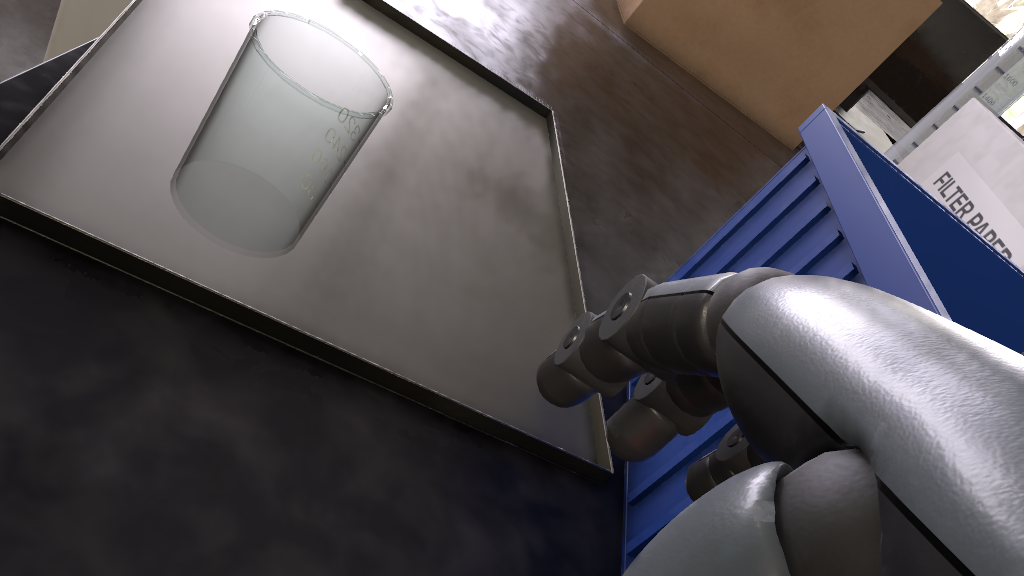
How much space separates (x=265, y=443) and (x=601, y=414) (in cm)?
24.3

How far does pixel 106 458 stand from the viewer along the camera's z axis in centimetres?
33.8

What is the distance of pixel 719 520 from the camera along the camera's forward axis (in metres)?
0.086

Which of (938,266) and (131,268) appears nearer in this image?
(131,268)

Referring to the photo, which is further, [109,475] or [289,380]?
[289,380]

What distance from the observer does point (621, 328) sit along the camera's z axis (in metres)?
0.174

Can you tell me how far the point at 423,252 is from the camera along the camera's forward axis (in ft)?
1.906

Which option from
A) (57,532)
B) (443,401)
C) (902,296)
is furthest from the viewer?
(443,401)

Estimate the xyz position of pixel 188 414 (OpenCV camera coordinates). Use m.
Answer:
(-0.147, 0.057, 0.376)

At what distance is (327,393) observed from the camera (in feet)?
1.432

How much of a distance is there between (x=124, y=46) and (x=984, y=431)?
0.570 meters

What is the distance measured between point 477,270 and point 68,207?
0.913 ft

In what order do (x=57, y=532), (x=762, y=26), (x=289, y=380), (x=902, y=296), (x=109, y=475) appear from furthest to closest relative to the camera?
1. (x=762, y=26)
2. (x=289, y=380)
3. (x=902, y=296)
4. (x=109, y=475)
5. (x=57, y=532)

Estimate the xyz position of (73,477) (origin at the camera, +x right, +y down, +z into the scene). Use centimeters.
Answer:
(-17.2, 7.4, 32.4)

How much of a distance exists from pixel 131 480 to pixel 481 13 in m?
0.825

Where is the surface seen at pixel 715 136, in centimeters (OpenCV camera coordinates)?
(33.0, -24.6, 134.3)

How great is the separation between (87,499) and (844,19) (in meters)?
1.509

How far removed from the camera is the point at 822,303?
0.357 ft

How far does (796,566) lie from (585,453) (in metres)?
0.463

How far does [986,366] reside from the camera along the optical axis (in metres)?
0.082

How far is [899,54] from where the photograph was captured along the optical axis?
2.332 meters

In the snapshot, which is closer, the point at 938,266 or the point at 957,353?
the point at 957,353

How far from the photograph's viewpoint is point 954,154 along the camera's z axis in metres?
1.008
